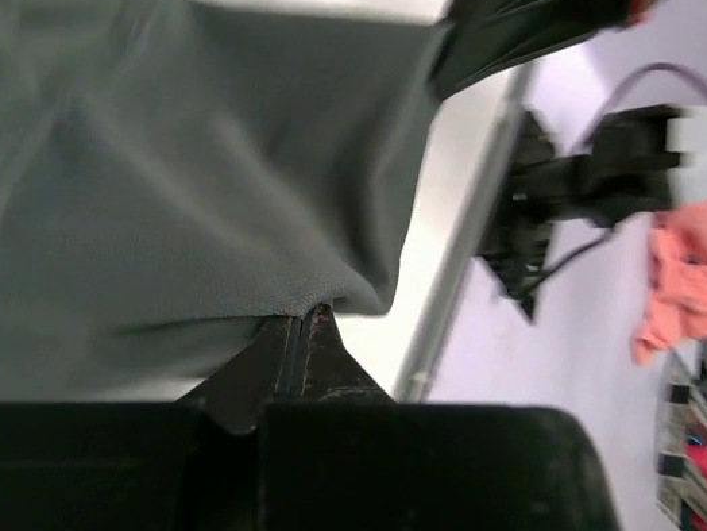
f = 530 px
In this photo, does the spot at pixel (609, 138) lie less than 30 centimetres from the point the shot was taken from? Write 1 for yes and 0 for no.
0
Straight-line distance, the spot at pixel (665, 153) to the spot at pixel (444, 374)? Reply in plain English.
The spot at pixel (665, 153) and the spot at pixel (444, 374) are 24.6 centimetres apart.
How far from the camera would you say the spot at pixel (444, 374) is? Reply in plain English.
The distance from the camera to the spot at pixel (444, 374) is 43.9 centimetres.
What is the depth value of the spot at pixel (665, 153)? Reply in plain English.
The depth of the spot at pixel (665, 153) is 42.4 centimetres.
